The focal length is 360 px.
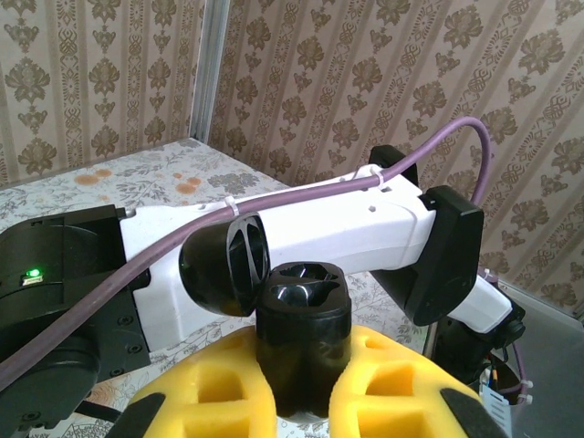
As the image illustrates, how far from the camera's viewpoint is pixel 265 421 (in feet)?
0.179

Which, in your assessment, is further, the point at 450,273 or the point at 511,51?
the point at 511,51

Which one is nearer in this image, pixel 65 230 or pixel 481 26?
pixel 65 230

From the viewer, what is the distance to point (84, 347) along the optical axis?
0.480ft

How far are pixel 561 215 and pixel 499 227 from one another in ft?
0.360

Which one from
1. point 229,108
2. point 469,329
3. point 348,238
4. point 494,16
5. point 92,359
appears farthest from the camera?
point 229,108

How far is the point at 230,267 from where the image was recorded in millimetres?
70

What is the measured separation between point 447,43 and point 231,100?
20.91 inches

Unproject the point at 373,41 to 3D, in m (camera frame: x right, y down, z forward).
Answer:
(0.162, -0.367, 0.729)

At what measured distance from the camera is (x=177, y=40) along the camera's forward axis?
0.808 metres

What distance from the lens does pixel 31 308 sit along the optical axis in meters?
0.135

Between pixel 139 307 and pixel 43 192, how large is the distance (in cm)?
58.0

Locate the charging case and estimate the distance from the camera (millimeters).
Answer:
(301, 315), 66 millimeters

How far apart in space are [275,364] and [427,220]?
175 mm

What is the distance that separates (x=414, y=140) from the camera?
76.4 cm

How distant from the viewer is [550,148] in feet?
2.163

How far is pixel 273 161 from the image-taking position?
3.100ft

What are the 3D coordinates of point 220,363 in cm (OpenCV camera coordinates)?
(-1.5, 2.9, 7.0)
